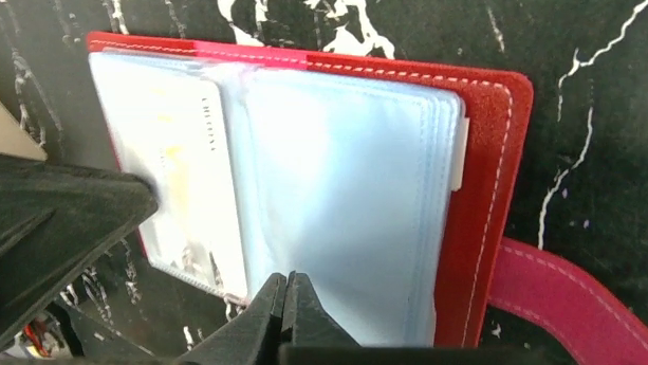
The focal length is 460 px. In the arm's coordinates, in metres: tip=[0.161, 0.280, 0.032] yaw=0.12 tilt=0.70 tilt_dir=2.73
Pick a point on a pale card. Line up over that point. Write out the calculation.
Pale card: at (179, 182)
Going straight down, the gripper lands at: (318, 257)
Error right in the image: about -0.053 m
Error up in the image: about 0.020 m
Image right, in the arm's axes = (cos(yaw), sin(yaw)) = (cos(0.12), sin(0.12)) = (0.993, 0.120)
Image up, in the arm's axes = (-sin(yaw), cos(yaw)) = (-0.120, 0.993)
Move = error right * image right + error up * image up = -0.053 * (0.993, 0.120) + 0.020 * (-0.120, 0.993) = (-0.055, 0.013) m
New position = tip + move = (0.161, 0.280) + (-0.055, 0.013) = (0.106, 0.293) m
Distance to move = sqrt((-0.055)^2 + 0.013^2) = 0.057 m
Lined up already (within 0.02 m)? 0.057 >= 0.02, so no
